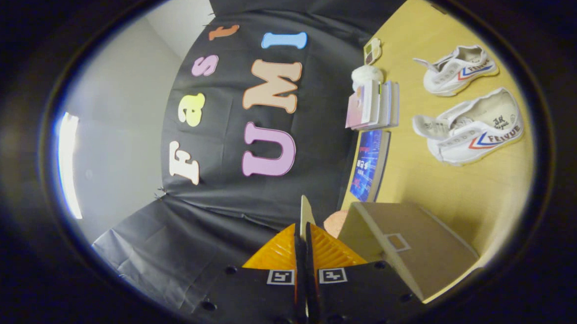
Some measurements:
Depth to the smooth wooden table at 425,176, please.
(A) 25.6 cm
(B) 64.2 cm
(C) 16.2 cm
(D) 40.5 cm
A
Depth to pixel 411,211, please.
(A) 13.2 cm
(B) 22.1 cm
B
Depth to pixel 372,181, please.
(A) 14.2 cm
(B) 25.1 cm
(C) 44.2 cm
C
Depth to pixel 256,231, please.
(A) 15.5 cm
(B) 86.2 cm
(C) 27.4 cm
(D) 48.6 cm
B
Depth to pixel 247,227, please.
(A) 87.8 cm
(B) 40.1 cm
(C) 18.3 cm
A
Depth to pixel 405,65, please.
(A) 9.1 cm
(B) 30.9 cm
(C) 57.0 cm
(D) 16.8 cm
B
